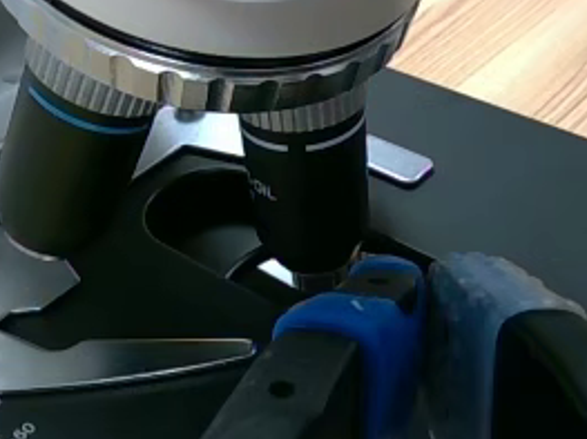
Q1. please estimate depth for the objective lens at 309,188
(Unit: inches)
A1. The camera is 6.6 in from the objective lens at 309,188.

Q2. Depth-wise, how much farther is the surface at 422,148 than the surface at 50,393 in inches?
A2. Just about 1.7 in.

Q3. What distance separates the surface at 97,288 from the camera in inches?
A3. The depth is 7.0 in.

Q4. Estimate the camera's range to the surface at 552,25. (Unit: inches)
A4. Its depth is about 24.4 in.

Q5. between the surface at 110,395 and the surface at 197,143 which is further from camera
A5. The surface at 197,143 is further away.

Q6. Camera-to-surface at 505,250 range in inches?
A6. Maybe 6.9 in.

